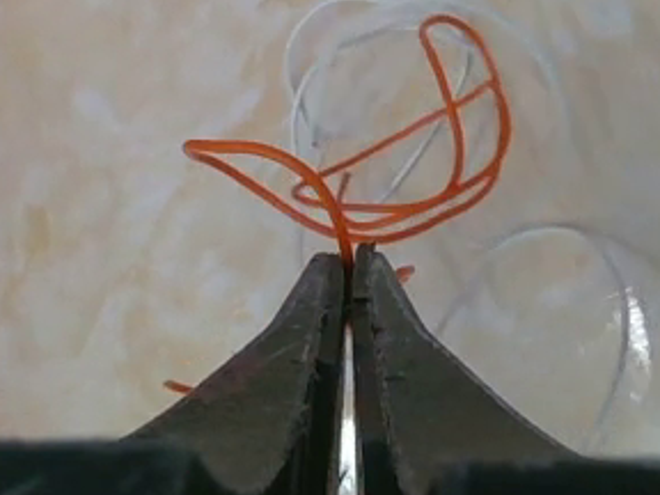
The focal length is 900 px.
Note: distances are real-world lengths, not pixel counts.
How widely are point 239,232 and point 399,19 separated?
0.086 meters

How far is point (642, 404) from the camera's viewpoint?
227 millimetres

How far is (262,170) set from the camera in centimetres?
28.6

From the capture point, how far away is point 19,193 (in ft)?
1.134

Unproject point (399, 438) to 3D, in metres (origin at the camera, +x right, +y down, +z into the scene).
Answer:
(0.006, 0.016, 0.077)

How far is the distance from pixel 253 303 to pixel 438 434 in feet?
0.700

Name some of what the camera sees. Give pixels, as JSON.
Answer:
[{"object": "white cable", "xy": [615, 280]}]

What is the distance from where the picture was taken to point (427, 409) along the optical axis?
8.6 cm

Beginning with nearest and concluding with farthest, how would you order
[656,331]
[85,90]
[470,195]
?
1. [656,331]
2. [470,195]
3. [85,90]

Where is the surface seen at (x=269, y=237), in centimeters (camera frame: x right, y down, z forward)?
(-1.9, -0.4, 28.6)

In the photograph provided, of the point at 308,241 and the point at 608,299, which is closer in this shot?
the point at 608,299

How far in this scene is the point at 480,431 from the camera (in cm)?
7.9

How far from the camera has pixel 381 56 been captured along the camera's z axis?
0.263 meters

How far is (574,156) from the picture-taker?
0.767 feet

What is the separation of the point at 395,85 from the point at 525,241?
60 millimetres

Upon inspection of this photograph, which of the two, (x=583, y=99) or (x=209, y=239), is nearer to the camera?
(x=583, y=99)

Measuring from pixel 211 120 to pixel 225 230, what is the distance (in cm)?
3.7

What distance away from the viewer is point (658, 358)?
0.735ft
